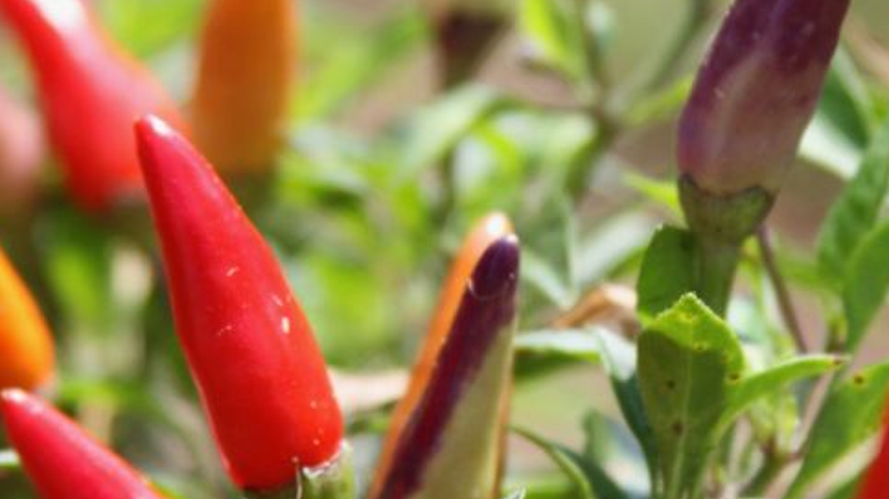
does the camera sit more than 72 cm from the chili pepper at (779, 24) No
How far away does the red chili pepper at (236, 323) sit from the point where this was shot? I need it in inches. About 12.0 in
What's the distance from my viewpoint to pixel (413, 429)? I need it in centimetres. About 31.0 cm
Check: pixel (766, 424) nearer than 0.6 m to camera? Yes
